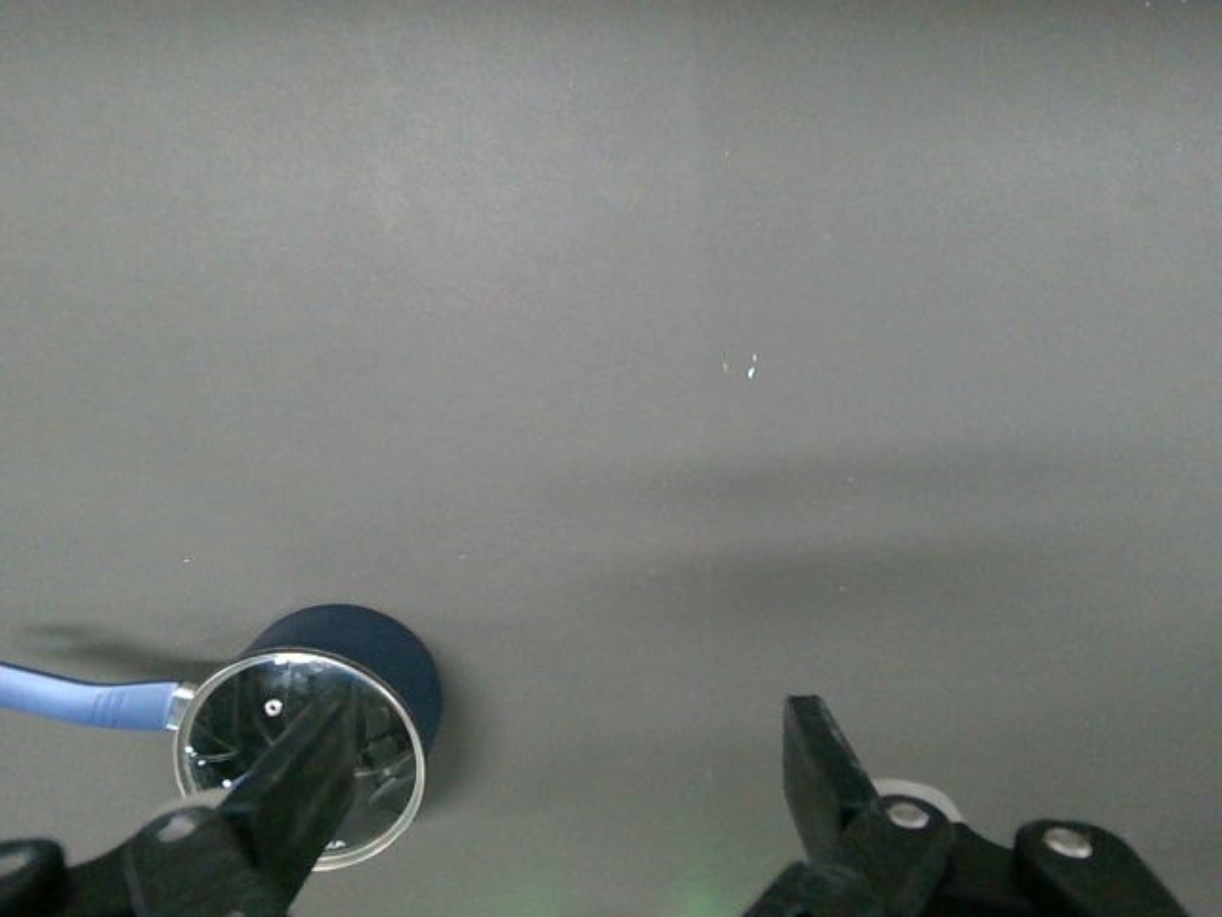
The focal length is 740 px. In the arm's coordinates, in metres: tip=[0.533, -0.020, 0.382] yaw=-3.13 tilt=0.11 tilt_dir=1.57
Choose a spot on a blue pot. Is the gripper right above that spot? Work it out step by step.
Blue pot: pixel (373, 652)
Where the gripper would land: (603, 446)
Offset right in the image ≈ -0.169 m
Offset up in the image ≈ -0.141 m
Image right, in the arm's axes = (cos(yaw), sin(yaw)) = (cos(-3.13), sin(-3.13)) = (-1.000, -0.012)
Image up, in the arm's axes = (-sin(yaw), cos(yaw)) = (0.012, -1.000)
Move = offset right × image right + offset up × image up = -0.169 × (-1.000, -0.012) + (-0.141) × (0.012, -1.000) = (0.167, 0.143) m
Goal = tip + move = (0.533, -0.020) + (0.167, 0.143) = (0.700, 0.123) m
Distance to move = √(0.167² + 0.143²) = 0.220 m
Lined up (within 0.02 m)? 0.220 ≥ 0.02, so no
